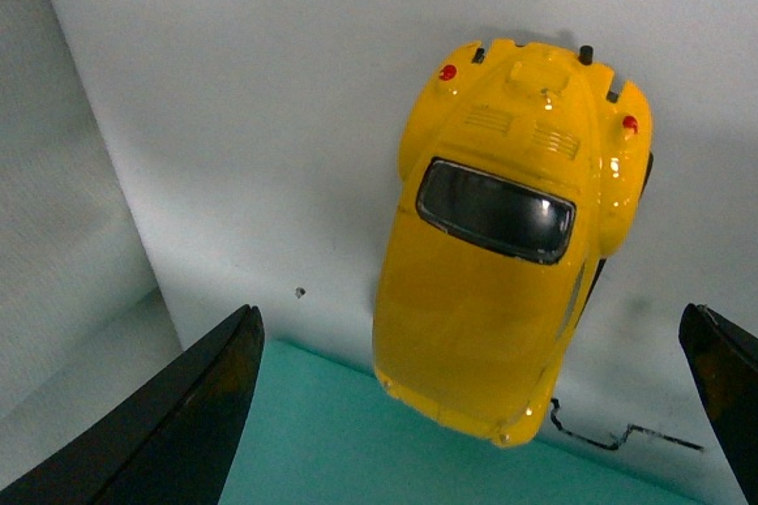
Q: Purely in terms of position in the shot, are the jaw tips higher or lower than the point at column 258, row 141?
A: lower
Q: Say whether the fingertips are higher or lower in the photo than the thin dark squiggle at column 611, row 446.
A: higher
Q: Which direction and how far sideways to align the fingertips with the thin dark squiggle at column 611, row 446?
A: right 1.8 in
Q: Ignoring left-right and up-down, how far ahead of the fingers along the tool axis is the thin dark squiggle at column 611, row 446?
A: 0.6 in
